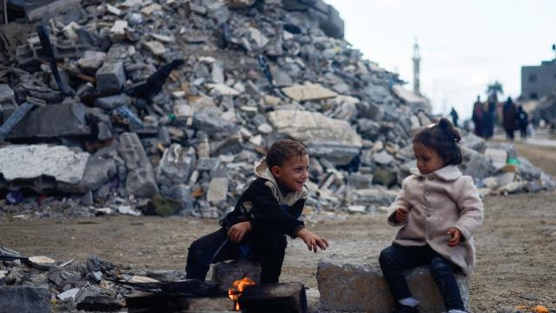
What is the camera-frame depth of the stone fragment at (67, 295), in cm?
396.7
